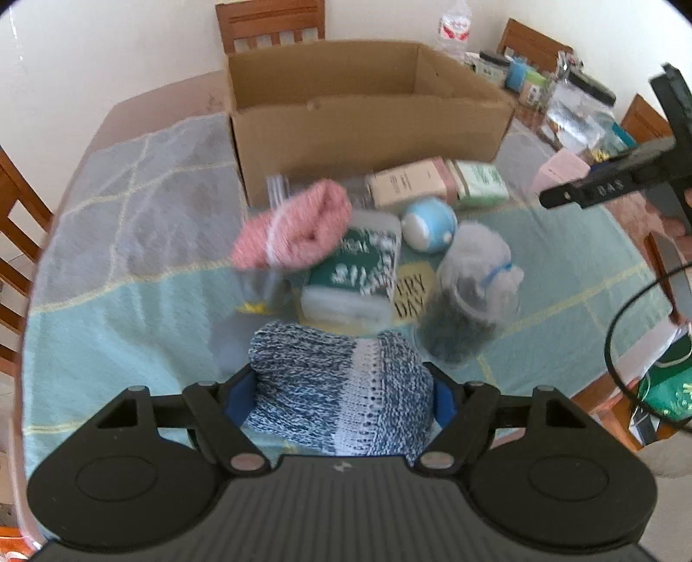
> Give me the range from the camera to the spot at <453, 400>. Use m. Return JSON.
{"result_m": 0.104}
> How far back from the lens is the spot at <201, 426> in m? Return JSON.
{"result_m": 0.071}
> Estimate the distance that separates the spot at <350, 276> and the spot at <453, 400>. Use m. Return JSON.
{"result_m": 0.122}
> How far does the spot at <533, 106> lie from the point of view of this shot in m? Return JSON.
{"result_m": 0.513}
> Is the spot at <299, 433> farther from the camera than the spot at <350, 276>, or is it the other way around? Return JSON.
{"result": "spot at <350, 276>"}
